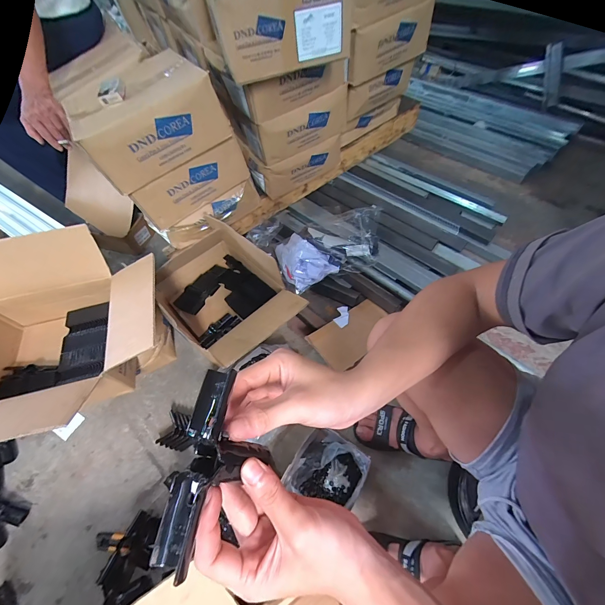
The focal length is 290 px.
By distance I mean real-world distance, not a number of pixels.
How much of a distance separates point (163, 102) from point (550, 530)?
0.90 metres

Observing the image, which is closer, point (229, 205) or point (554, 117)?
point (229, 205)

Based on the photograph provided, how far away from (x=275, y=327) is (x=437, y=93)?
5.688ft

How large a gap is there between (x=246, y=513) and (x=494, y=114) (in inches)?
77.72

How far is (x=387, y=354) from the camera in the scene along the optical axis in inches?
11.71

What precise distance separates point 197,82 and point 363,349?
0.73 meters

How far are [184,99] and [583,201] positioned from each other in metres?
1.46

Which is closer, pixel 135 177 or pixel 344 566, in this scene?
pixel 344 566

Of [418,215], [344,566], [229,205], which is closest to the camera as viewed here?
[344,566]

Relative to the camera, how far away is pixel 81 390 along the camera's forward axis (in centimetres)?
56.0

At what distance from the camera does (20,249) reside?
0.65 metres

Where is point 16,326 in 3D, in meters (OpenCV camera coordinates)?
(-0.769, 0.065, 0.767)

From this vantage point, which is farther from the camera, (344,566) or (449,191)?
(449,191)

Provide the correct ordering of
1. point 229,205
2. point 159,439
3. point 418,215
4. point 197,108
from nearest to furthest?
1. point 197,108
2. point 159,439
3. point 229,205
4. point 418,215

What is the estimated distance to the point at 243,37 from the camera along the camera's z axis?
57.3 cm

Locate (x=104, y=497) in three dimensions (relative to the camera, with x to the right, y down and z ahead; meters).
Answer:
(-0.483, 0.476, 0.695)

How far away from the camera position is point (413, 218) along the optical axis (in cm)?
103.7

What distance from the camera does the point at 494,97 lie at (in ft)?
5.04

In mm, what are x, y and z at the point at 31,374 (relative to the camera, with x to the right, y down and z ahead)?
(-659, 175, 693)

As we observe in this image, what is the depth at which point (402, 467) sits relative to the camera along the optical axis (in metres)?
0.69

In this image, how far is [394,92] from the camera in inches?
40.37

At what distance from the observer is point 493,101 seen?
4.978ft

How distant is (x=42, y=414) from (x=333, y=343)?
0.63m
